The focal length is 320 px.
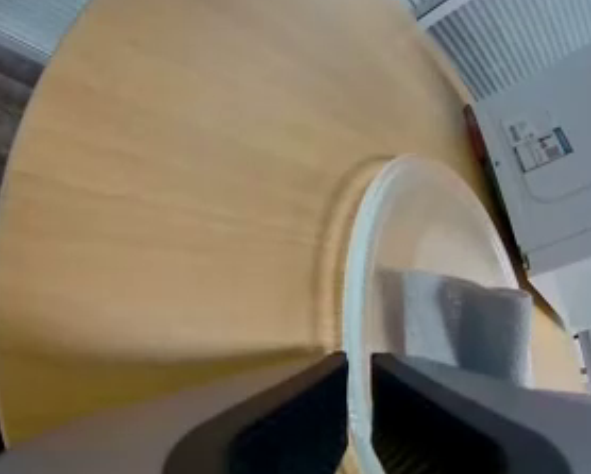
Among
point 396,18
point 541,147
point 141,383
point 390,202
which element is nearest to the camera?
point 141,383

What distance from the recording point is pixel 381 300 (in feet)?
0.47

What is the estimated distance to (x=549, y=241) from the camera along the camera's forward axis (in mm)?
278

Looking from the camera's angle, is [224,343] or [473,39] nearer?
[224,343]

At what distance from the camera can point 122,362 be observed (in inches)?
2.90

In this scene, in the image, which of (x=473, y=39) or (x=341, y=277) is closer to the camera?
(x=341, y=277)

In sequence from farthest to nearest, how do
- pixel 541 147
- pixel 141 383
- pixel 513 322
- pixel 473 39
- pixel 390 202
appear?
pixel 473 39, pixel 541 147, pixel 390 202, pixel 513 322, pixel 141 383

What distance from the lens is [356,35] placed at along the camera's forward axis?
0.797ft

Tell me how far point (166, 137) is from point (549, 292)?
0.43m

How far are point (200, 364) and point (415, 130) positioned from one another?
247mm

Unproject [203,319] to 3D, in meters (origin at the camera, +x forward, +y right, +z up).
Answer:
(0.091, -0.026, -0.024)

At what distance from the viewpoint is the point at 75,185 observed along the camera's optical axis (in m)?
0.08

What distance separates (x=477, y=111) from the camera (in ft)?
1.35

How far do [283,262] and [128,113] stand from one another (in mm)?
71

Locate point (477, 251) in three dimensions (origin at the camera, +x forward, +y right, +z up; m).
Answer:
(0.231, 0.144, -0.014)

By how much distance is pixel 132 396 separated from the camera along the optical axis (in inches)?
2.86

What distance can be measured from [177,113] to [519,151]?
1.324 feet

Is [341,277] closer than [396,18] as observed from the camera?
Yes

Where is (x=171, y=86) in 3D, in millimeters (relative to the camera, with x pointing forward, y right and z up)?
(105, -45, 52)

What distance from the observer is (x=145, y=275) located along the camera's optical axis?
8.4cm

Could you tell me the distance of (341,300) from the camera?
13.5 cm

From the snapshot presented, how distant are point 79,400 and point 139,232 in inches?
1.73

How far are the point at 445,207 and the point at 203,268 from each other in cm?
17.9
